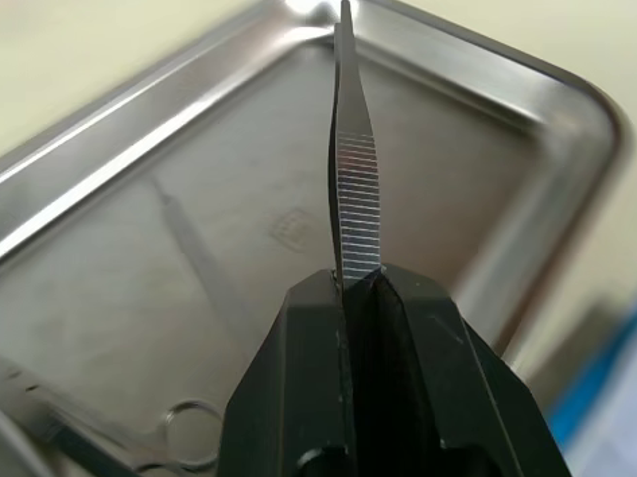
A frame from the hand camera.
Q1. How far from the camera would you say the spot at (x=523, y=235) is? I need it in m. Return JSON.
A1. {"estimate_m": 0.234}

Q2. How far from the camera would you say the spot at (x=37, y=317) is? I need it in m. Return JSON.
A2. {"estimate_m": 0.195}

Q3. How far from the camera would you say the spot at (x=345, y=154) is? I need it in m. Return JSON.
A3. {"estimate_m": 0.106}

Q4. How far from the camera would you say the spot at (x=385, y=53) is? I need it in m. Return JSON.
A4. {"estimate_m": 0.301}

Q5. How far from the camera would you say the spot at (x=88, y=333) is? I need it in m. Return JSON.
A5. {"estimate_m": 0.196}

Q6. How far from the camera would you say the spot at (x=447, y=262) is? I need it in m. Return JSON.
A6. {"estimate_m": 0.221}

